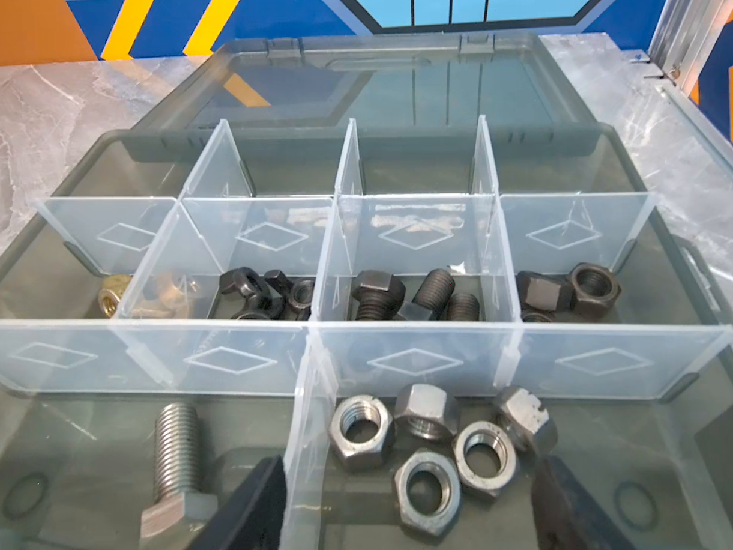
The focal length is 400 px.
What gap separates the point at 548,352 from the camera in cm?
14.4

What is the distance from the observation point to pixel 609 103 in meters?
0.306

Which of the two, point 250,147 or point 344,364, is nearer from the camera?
point 344,364

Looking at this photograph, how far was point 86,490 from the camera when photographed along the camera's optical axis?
18.0 centimetres

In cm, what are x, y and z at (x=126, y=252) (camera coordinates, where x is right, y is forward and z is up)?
(-12.5, 22.7, 1.2)

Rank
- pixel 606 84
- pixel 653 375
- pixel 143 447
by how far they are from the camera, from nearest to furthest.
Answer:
pixel 653 375 → pixel 143 447 → pixel 606 84

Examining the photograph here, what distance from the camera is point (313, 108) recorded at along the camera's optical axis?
1.105ft

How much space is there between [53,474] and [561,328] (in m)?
0.208

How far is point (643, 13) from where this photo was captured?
0.367 m

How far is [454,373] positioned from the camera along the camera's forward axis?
0.530 feet

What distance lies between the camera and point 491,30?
37.5cm

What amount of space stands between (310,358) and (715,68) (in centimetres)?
45.8

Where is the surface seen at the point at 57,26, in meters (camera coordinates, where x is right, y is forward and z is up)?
(-0.294, 0.407, 0.225)

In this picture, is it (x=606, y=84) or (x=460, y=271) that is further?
(x=606, y=84)

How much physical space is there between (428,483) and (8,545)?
0.130 metres

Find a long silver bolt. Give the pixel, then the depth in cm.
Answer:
[178, 459], 16.7 cm

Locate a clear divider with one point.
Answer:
(308, 459)

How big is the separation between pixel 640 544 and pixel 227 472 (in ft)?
0.525

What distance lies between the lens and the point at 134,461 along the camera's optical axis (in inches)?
7.27
